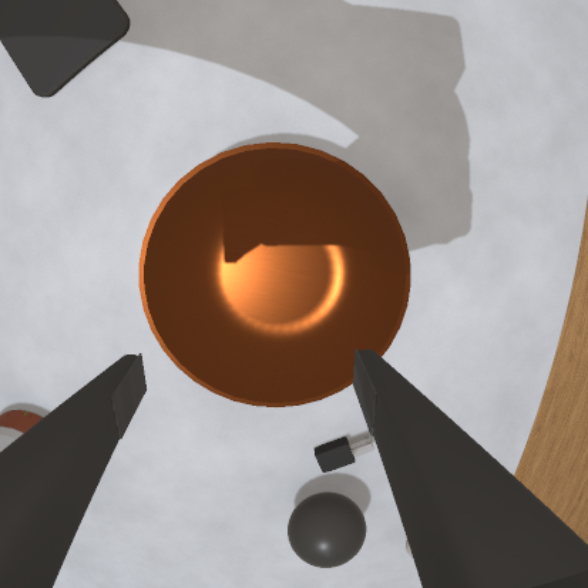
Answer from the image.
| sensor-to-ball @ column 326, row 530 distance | 271 millimeters |
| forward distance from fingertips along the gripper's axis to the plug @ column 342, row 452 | 106 millimeters |
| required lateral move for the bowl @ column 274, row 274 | right |
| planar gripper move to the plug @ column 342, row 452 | 57 millimeters right, 113 millimeters down |
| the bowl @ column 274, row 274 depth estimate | 266 millimeters |
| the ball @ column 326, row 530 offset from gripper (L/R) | 44 millimeters right |
